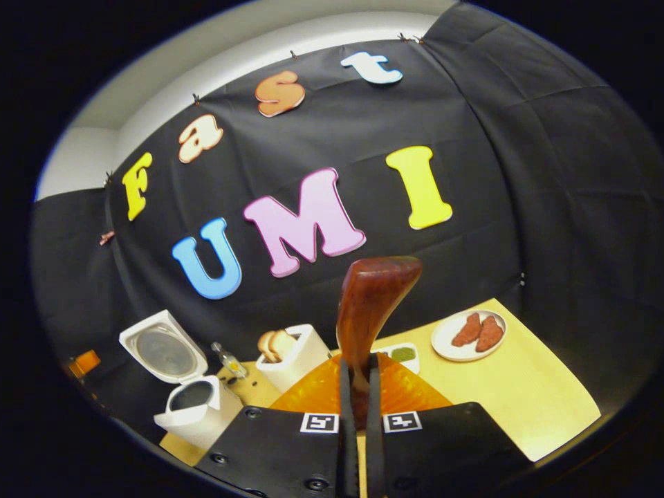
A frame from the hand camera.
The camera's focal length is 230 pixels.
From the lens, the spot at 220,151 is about 731 mm away.
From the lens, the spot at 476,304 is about 699 mm away.
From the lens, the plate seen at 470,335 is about 428 mm away.
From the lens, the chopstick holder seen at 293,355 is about 487 mm away.
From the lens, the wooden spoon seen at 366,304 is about 96 mm away.
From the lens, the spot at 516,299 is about 680 mm away.
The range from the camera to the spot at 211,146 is 734 mm.
